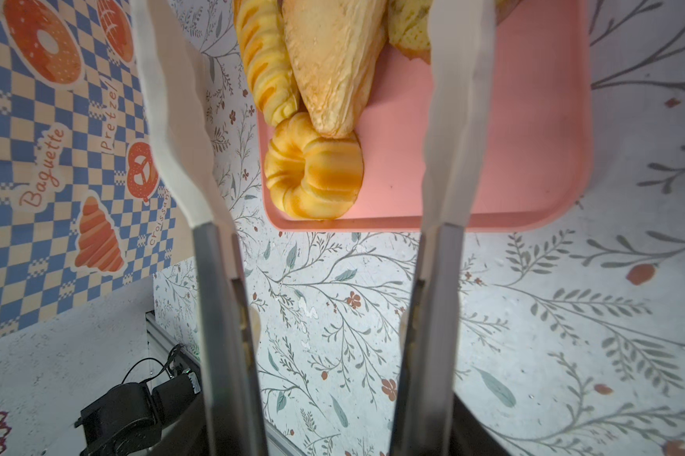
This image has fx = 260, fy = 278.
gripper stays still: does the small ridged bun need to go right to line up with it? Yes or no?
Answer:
yes
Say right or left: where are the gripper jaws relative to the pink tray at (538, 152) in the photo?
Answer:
left
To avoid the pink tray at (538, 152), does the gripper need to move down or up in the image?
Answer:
down
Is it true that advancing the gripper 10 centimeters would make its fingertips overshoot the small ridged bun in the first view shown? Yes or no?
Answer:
no
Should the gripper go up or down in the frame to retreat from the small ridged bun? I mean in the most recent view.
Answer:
down
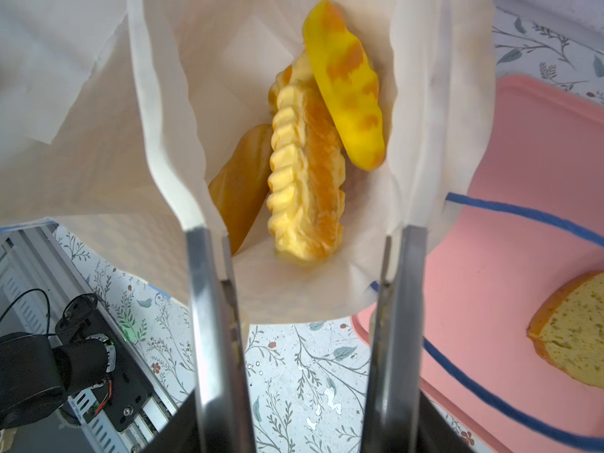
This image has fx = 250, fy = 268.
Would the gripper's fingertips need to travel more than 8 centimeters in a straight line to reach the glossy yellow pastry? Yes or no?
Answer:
yes
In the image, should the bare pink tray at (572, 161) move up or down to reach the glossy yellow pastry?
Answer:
up
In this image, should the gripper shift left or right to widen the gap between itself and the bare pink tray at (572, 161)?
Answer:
left
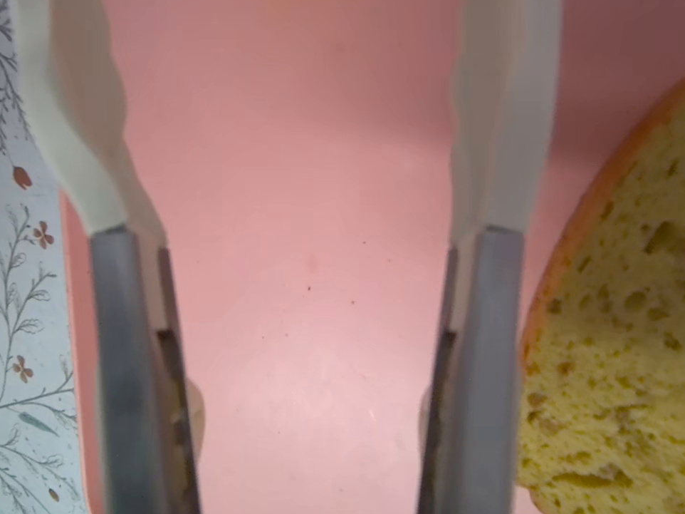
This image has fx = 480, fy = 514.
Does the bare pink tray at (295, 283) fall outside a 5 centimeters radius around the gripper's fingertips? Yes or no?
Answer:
yes
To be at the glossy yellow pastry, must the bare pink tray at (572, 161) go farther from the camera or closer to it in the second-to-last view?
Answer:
closer
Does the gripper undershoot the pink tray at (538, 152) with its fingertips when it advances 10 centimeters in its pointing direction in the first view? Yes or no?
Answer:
no
